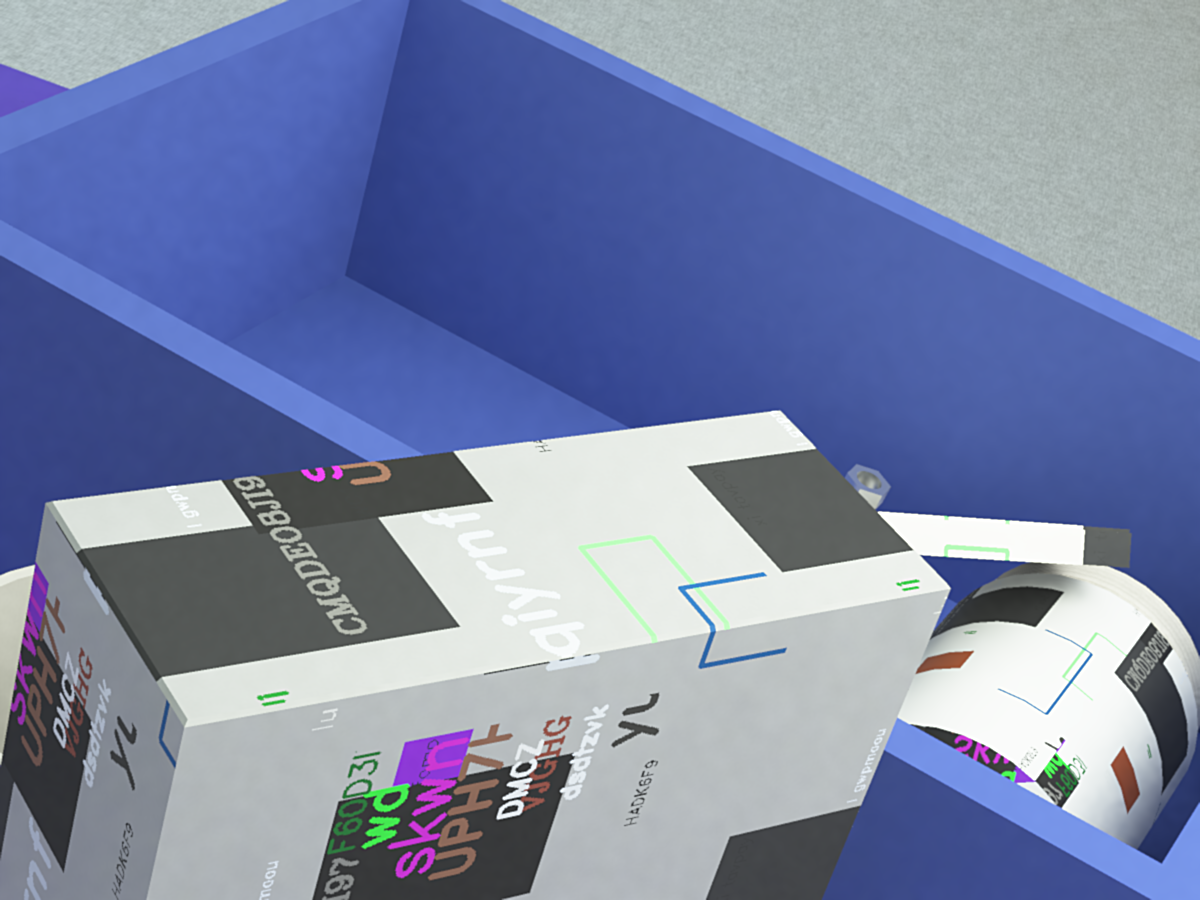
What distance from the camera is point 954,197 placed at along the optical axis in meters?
3.377

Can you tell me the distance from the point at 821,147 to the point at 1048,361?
2.633m

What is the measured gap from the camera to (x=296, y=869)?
0.434 m

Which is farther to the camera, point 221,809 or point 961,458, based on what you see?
point 961,458

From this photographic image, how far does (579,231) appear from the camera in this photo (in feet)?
2.834

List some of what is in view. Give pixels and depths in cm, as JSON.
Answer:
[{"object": "nut", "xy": [868, 484], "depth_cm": 80.1}]

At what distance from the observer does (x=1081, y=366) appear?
792 mm

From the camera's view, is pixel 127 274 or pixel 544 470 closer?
pixel 544 470

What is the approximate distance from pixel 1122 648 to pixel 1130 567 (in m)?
0.110

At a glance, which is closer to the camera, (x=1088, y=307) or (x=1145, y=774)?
(x=1145, y=774)

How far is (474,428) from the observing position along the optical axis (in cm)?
85.9

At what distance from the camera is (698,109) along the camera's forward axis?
2.721ft

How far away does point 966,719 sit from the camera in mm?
658

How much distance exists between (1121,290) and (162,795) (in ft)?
9.746

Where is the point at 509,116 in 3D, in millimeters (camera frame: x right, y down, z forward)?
(-30, -111, 860)

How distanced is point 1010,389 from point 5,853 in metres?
0.422

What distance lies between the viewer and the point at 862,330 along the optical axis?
2.707 ft

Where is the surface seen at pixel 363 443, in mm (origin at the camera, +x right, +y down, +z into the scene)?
(-57, -2, 623)
